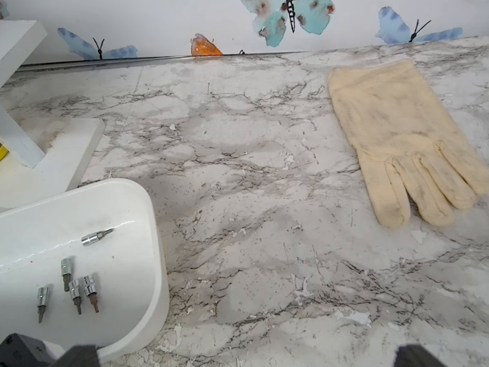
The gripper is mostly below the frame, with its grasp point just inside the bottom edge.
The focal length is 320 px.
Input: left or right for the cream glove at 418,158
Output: Right.
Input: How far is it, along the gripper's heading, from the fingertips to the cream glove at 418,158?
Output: 0.283 m.
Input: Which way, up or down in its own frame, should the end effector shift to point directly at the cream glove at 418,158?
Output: Down.
